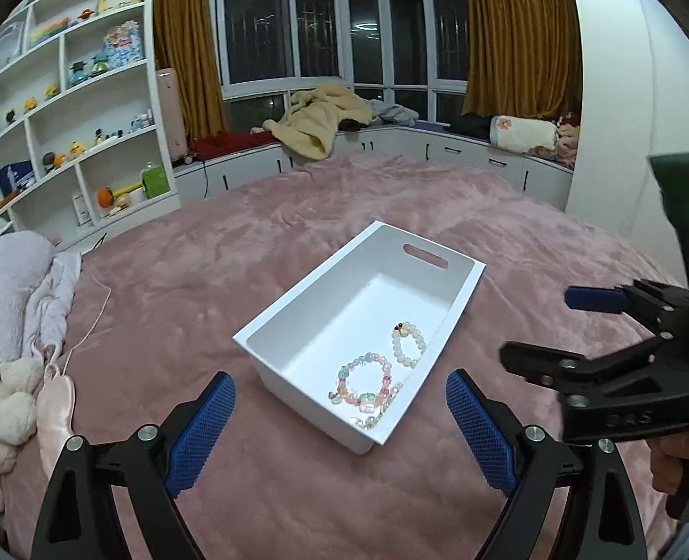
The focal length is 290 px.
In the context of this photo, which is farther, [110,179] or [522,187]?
[522,187]

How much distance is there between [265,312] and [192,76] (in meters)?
1.833

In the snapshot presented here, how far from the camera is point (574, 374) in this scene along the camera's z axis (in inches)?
3.46

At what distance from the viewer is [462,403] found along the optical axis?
0.321 ft

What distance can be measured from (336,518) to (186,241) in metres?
0.770

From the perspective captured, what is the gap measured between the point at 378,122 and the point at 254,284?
2.110 meters

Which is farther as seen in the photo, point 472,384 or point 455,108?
point 455,108

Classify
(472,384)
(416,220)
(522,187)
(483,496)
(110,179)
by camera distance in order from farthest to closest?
(522,187) → (110,179) → (416,220) → (483,496) → (472,384)

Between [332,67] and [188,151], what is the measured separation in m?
1.613

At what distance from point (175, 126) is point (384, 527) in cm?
182.9

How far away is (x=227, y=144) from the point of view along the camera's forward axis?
4.862 ft

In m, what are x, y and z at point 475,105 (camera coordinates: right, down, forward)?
(1.110, -1.491, 1.937)

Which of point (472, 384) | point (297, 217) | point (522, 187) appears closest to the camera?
point (472, 384)

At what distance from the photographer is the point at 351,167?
43.78 inches

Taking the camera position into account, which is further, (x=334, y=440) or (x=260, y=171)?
(x=260, y=171)

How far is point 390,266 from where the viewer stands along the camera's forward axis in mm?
493

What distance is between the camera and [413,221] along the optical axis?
0.616 meters

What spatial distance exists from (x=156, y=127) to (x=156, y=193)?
0.910 ft

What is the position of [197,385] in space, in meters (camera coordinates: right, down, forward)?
(-0.200, 0.142, 0.337)

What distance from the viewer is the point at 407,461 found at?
27.0 cm

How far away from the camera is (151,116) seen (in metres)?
0.822

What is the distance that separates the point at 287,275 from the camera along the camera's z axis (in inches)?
19.03

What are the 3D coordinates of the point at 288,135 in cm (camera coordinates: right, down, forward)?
(-33.5, -88.8, 158.3)
